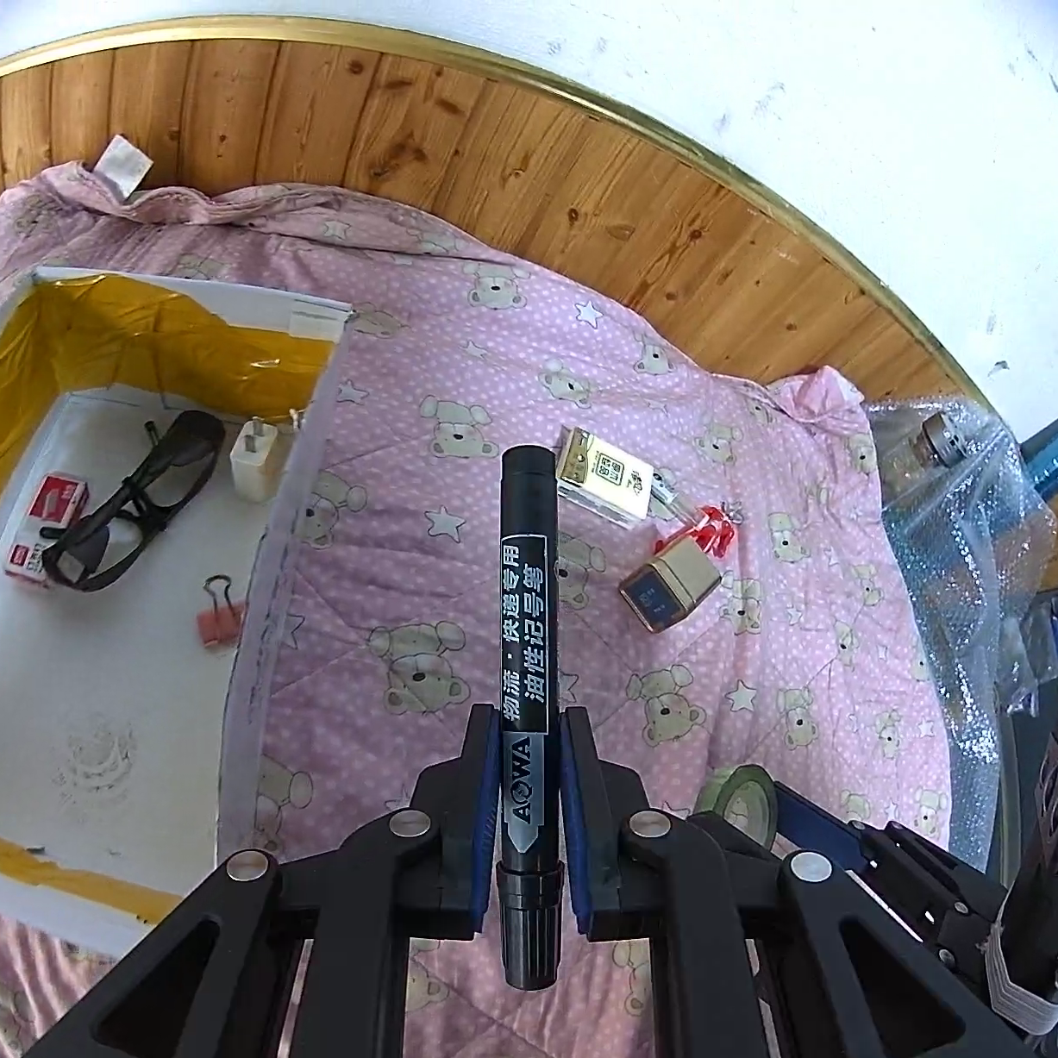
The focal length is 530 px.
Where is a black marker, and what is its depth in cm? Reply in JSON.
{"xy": [525, 639], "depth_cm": 11.8}
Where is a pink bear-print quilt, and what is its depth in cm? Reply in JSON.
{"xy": [459, 415], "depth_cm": 39.5}
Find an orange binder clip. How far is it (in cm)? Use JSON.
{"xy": [217, 617], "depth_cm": 26.4}
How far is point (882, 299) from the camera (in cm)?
43.1
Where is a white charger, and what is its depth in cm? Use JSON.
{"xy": [256, 453], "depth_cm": 27.3}
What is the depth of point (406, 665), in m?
0.307
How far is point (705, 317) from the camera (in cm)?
50.6
